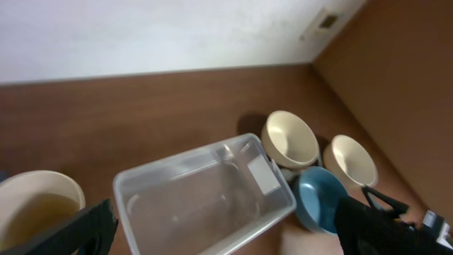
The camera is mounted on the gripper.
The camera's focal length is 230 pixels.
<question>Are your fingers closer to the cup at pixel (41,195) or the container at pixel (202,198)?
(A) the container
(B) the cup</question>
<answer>B</answer>
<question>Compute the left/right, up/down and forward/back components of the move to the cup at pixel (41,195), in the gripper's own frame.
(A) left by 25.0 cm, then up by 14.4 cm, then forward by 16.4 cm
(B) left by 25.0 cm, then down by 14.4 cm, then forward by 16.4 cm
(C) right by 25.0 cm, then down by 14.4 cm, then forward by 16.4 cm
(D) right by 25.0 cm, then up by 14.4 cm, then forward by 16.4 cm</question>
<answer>B</answer>
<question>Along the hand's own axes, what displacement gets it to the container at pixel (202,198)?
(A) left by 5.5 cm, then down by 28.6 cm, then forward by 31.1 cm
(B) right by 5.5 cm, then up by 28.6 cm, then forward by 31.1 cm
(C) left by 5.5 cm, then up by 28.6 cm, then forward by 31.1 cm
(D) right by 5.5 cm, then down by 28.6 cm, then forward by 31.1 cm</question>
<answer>A</answer>
